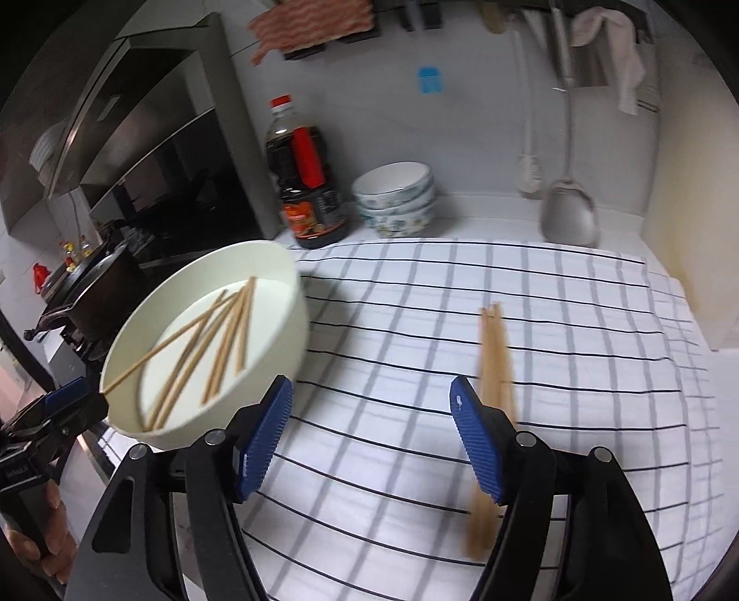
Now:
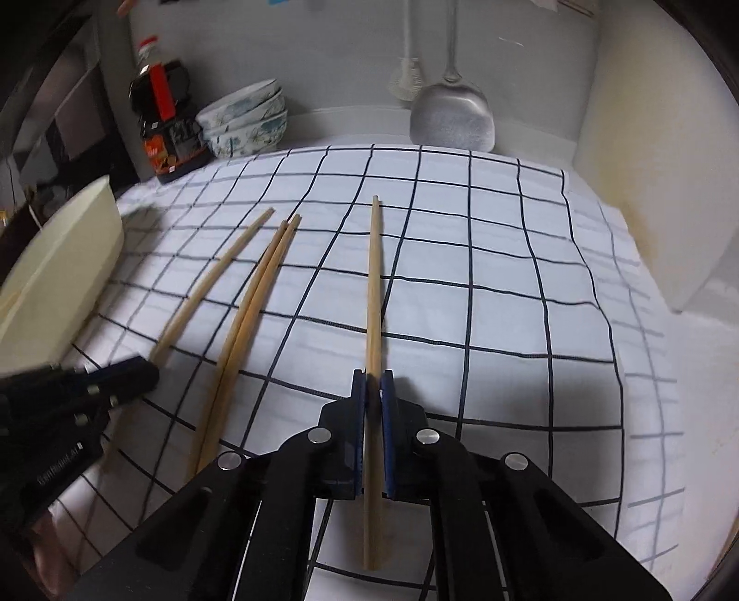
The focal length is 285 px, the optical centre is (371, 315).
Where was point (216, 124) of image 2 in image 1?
[384, 205]
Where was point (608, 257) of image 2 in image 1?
[672, 321]
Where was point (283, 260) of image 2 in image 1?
[501, 343]
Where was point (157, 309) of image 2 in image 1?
[399, 381]
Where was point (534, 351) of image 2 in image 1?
[642, 389]
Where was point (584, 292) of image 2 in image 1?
[662, 350]
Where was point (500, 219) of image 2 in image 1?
[613, 304]
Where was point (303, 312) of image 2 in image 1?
[531, 379]
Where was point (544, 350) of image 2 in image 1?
[646, 388]
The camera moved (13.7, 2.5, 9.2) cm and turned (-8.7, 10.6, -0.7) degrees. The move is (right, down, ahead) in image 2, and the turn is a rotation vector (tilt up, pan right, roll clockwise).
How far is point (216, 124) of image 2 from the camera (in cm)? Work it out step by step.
In image 1: (384, 205)
Lens distortion: too large to triangulate
Depth ~ 24.1 cm
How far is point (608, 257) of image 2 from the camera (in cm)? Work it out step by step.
In image 1: (672, 321)
Lens distortion: too large to triangulate
Depth ~ 17.5 cm
